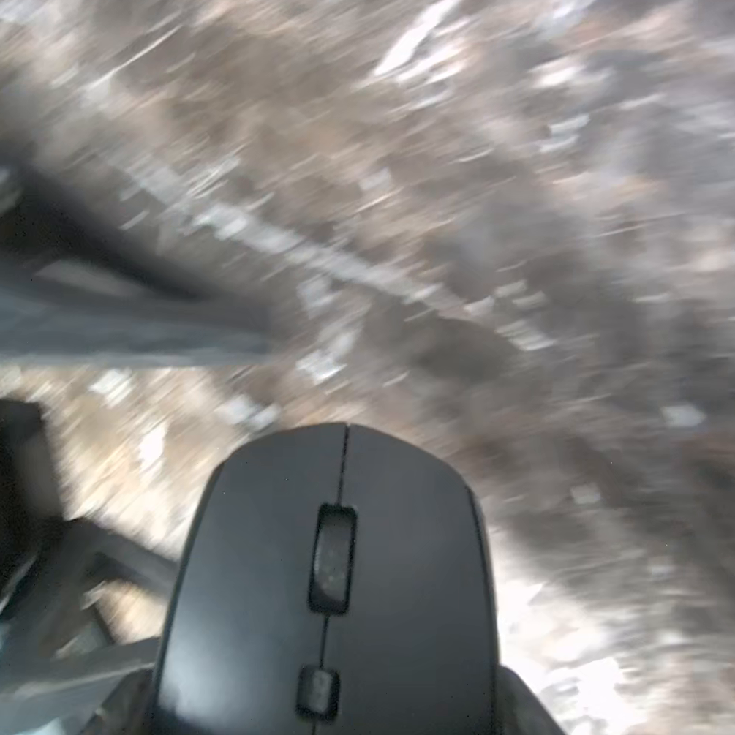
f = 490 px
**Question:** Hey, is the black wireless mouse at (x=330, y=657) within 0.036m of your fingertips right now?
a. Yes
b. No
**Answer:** a.

